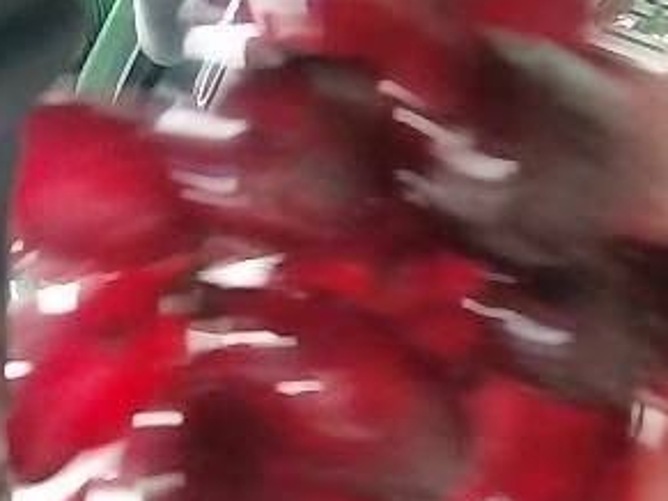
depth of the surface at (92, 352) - 4.3 inches
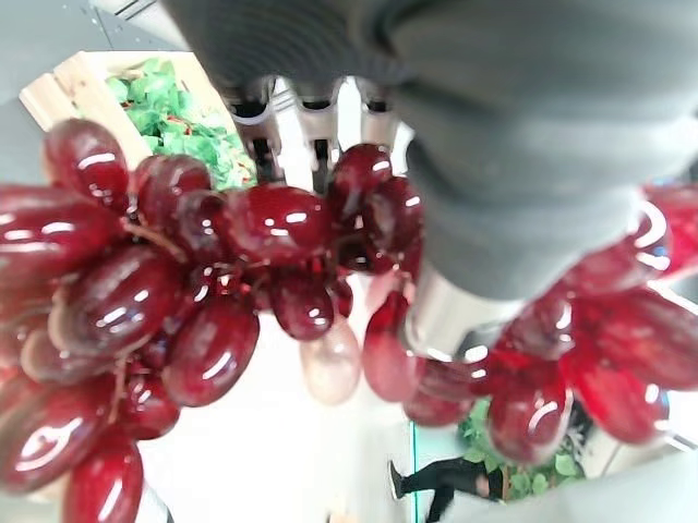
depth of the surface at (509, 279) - 2.5 inches
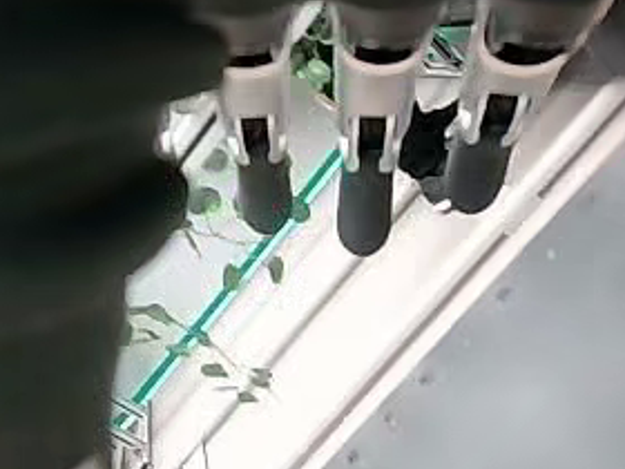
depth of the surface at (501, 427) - 18.3 inches
